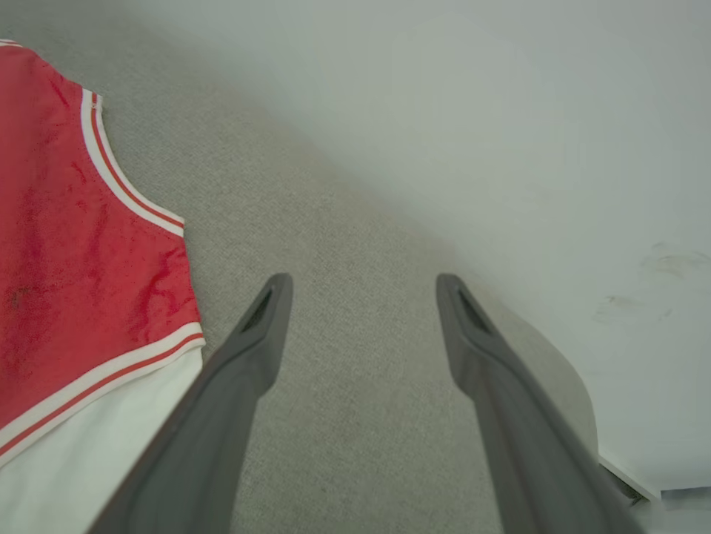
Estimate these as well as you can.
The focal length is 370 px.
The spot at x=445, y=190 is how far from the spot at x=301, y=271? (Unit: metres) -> 0.322
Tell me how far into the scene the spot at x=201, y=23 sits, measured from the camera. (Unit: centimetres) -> 54.2
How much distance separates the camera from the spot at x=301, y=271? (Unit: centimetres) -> 31.2
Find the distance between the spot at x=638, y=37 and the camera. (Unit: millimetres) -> 347
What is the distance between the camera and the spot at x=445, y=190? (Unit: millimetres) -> 548
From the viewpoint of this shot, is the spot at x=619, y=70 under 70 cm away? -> Yes
